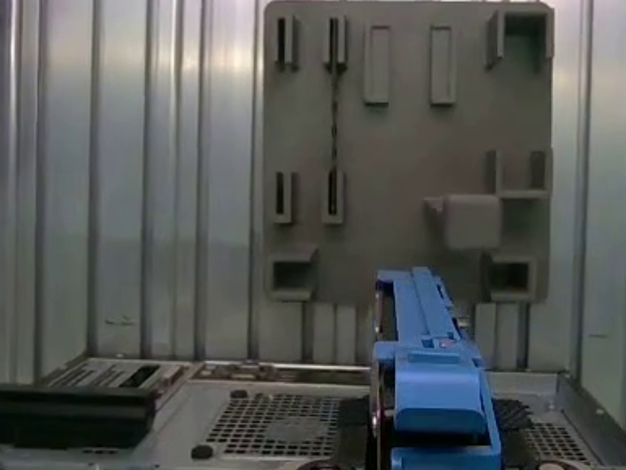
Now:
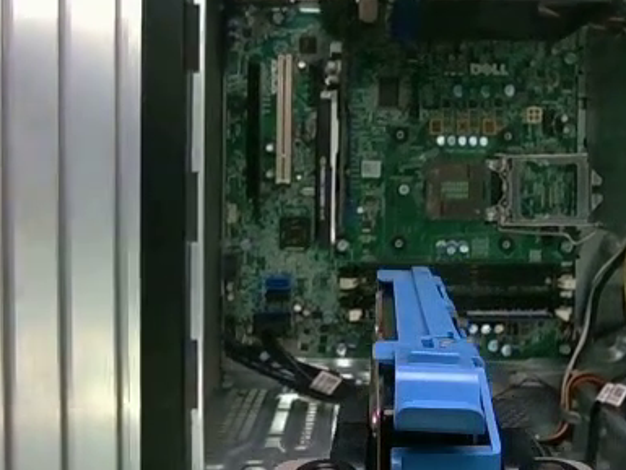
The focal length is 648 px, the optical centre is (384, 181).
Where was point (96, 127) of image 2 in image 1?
out of view
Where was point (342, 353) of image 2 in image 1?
out of view
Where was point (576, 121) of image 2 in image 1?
out of view
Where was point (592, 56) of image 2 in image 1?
hidden
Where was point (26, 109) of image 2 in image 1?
out of view
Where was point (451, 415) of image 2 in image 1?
moved
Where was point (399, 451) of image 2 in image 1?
on the gripper
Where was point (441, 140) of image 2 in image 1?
out of view
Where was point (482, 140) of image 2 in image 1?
out of view
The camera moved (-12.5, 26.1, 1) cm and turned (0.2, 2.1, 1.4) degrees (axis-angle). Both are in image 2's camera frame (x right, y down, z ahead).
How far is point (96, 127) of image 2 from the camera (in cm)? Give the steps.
Match in image 1: out of view, so can't triangulate
Depth ~ 45.9 cm
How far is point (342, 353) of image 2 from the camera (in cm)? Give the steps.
Match in image 1: out of view, so can't triangulate
Depth ~ 44.6 cm
